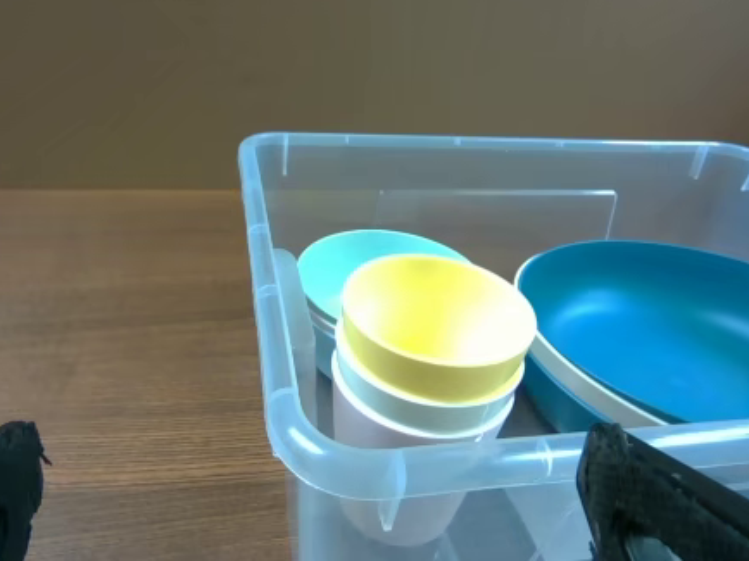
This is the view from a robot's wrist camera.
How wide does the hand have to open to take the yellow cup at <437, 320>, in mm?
approximately 68 mm

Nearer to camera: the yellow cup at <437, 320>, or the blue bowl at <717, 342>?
the yellow cup

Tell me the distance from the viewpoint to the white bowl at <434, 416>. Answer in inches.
approximately 7.9 in

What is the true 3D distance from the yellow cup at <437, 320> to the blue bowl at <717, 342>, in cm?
approximately 24.8 cm

